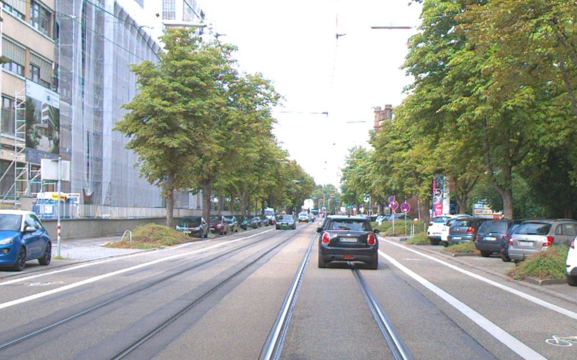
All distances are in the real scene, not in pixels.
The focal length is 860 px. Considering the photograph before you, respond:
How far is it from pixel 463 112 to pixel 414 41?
4.83m

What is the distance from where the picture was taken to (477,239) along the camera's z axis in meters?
33.1

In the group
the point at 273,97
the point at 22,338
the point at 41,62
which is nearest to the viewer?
the point at 22,338

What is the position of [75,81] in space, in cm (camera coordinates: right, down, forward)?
(-1690, -750, 7078)

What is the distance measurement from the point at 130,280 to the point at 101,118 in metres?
59.6

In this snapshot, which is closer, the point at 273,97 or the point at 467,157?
the point at 467,157

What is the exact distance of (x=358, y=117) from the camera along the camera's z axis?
70.4 meters

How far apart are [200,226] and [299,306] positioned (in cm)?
4239

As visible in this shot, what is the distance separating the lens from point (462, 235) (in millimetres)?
39134

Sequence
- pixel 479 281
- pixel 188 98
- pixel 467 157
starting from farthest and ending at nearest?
pixel 188 98 → pixel 467 157 → pixel 479 281

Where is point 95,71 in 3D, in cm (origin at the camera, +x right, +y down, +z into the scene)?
(-1657, -892, 7645)

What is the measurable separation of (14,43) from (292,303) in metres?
52.6

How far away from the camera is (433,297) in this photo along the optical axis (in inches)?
621

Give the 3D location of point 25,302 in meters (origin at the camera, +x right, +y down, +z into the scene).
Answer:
(-4.29, 1.91, 14.41)

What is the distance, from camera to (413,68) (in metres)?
40.3

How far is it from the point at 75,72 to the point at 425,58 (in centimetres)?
4141

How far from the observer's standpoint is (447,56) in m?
36.6

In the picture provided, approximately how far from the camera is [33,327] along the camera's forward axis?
11.4 metres

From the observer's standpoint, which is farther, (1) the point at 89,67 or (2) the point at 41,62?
(1) the point at 89,67

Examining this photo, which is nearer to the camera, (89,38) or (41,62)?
(41,62)

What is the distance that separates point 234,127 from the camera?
5936cm

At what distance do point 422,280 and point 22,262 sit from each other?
10.4 metres

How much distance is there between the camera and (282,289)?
55.1 ft
